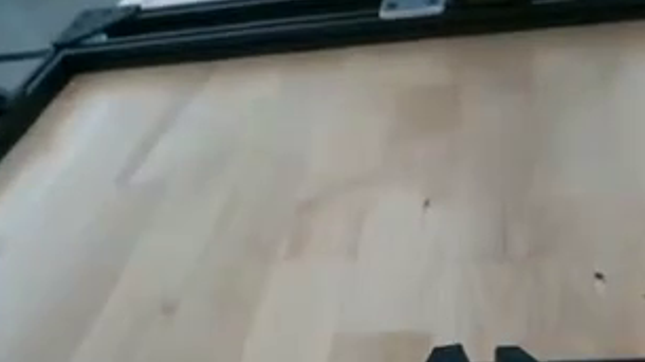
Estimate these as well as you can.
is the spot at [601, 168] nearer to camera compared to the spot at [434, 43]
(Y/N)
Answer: Y
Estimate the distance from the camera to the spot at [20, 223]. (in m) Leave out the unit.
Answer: 0.478
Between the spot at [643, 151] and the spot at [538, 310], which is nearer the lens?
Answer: spot at [538, 310]
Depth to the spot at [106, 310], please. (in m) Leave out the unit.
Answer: 0.392
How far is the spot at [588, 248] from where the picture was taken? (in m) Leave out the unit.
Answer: 0.329
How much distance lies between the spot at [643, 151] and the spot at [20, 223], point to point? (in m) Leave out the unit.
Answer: 0.396
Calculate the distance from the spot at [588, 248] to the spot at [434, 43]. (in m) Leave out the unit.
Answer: 0.242
